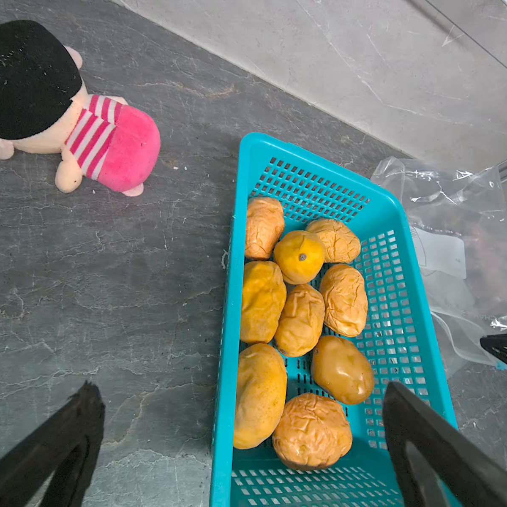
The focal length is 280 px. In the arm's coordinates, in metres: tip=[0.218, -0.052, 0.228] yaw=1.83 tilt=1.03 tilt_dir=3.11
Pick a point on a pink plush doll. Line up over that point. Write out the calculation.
Pink plush doll: pixel (59, 109)
Spot straight below the gripper: (145, 405)
Error right in the image ~ -0.130 m
Error up in the image ~ 0.244 m
Image right, in the arm's axes = (cos(yaw), sin(yaw)) = (cos(1.83), sin(1.83)) = (-0.256, 0.967)
Image up, in the arm's axes = (-sin(yaw), cos(yaw)) = (-0.967, -0.256)
Move = error right * image right + error up * image up = -0.130 * (-0.256, 0.967) + 0.244 * (-0.967, -0.256) = (-0.203, -0.188) m
Target = tip + move = (0.218, -0.052) + (-0.203, -0.188) = (0.015, -0.240) m
Distance to move = sqrt((-0.203)**2 + (-0.188)**2) = 0.277 m
Lined up to begin with (within 0.02 m)? 0.277 >= 0.02, so no
